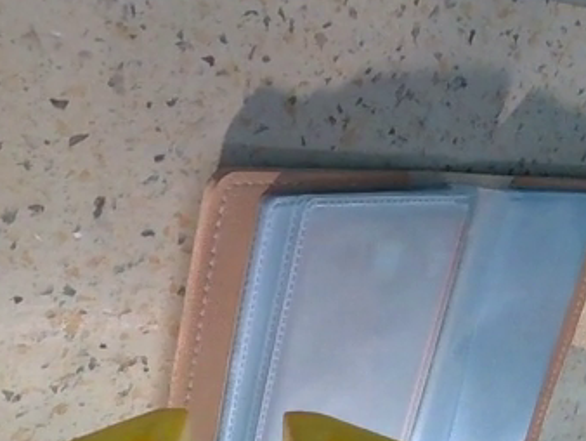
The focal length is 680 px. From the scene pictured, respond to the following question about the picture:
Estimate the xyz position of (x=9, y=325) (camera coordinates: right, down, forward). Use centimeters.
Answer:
(-5.4, 2.0, 12.5)

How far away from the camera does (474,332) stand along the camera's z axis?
202 millimetres

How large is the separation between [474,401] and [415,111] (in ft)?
0.32

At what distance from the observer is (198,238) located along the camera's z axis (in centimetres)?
14.0

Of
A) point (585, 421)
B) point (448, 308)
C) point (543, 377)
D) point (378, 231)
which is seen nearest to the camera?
point (378, 231)

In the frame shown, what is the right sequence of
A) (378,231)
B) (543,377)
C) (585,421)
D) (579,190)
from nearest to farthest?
(378,231)
(579,190)
(543,377)
(585,421)

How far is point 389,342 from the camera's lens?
0.18 m

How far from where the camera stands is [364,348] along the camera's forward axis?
0.568ft

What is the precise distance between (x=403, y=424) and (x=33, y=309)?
113 mm

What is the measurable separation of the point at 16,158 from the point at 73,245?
21 mm

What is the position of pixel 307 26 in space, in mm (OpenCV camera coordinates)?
(3, -41, 143)

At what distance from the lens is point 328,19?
0.476 feet

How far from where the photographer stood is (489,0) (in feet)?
0.57

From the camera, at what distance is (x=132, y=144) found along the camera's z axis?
0.417ft

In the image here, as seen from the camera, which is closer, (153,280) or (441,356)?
(153,280)

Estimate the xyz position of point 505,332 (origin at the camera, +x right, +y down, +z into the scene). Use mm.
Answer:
(64, 34, 214)

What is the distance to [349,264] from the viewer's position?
0.523ft

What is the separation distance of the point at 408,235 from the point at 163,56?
76 mm

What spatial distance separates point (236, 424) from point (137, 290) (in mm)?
42

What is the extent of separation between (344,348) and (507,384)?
8.3cm

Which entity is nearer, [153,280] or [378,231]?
[153,280]

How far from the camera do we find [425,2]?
16.0 cm
